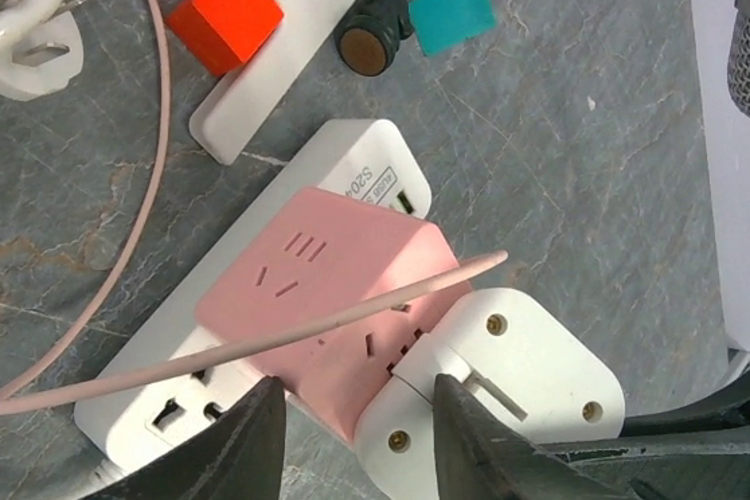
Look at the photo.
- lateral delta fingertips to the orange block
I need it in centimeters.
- left by 4.3 centimetres
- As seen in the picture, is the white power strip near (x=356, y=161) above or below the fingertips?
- above
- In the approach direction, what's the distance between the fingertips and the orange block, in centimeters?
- 11.4 centimetres
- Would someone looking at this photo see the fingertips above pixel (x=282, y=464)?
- yes
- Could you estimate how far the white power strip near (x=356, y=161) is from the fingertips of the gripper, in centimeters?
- 10.4 centimetres
